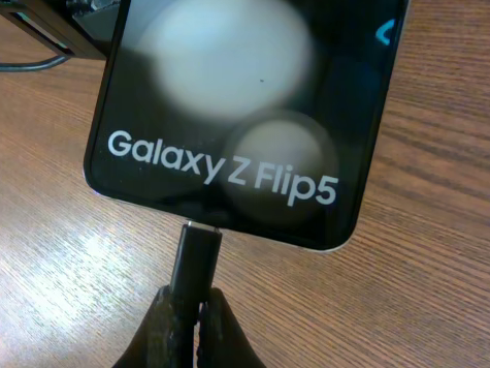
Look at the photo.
Operator question: how far should I jog the arm left/right and up/down to center on the phone at pixel (245, 84), in cm? No need to be exact. Number only. Use signs: + is left and down. -1, -6
Would the gripper still be short of the phone at pixel (245, 84) after advancing 3 cm in the direction it points? No.
